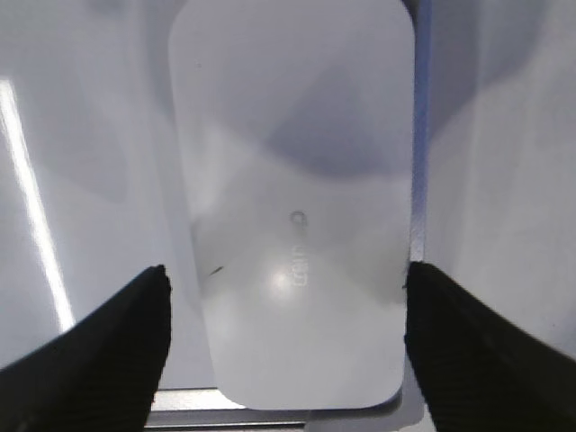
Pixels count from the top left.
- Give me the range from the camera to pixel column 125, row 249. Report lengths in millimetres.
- It's 163 millimetres away.
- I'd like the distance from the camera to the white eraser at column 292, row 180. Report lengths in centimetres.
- Somewhere near 11.6 centimetres.
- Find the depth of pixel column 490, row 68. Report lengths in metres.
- 0.145 metres, roughly.
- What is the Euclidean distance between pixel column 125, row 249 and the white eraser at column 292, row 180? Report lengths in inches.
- It comes to 3.2 inches.
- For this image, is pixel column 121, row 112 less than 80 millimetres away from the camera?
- no
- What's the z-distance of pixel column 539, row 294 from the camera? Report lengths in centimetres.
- 17.5 centimetres from the camera.
